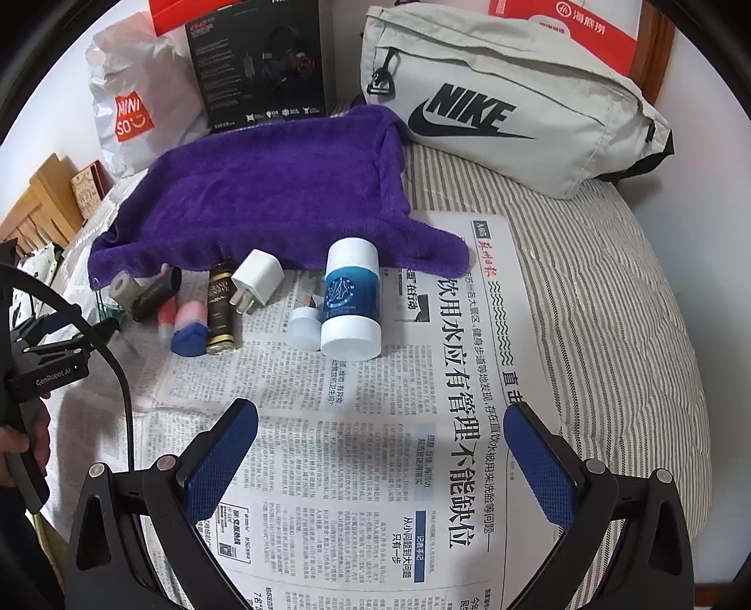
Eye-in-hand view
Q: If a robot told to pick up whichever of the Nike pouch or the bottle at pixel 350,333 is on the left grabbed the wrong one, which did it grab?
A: the Nike pouch
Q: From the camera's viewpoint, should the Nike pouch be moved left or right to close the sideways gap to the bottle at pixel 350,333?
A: left
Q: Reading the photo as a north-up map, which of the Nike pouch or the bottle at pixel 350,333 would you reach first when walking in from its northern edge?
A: the Nike pouch
